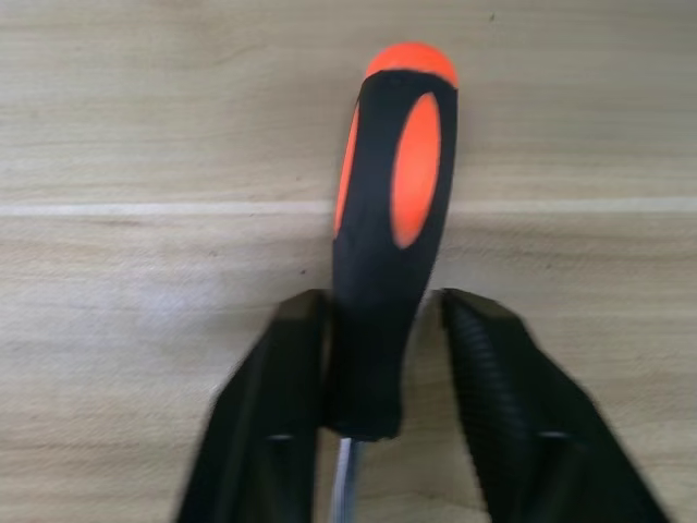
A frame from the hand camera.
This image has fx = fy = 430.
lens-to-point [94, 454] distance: 10.1 cm
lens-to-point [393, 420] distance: 9.5 cm
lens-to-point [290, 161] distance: 11.1 cm
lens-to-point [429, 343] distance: 10.3 cm
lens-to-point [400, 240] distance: 9.4 cm
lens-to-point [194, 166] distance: 11.1 cm
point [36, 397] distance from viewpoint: 10.3 cm
